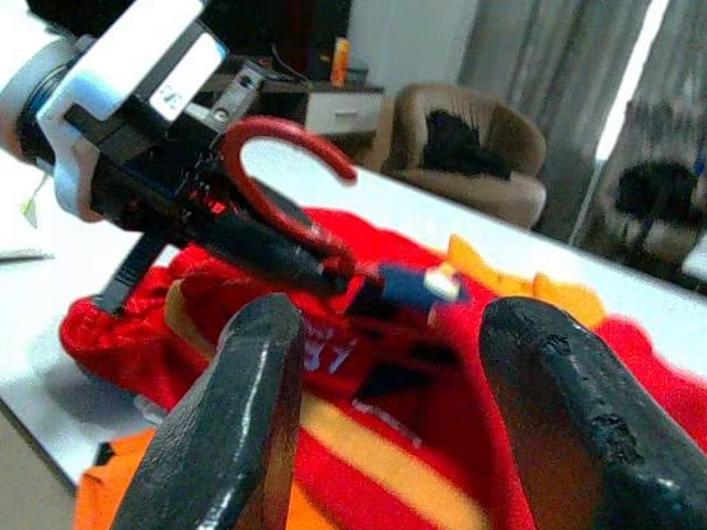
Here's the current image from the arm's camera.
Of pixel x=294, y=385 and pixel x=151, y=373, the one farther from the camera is pixel x=151, y=373.
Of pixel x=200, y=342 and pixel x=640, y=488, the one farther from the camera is pixel x=200, y=342.
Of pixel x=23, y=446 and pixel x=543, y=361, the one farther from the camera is pixel x=23, y=446.
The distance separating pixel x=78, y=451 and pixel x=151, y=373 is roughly 6.1 cm.
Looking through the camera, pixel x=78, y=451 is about 31.1 cm away.
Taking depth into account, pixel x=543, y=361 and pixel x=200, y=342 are 27.7 cm apart.
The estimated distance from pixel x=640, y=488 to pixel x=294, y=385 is 4.8 cm.
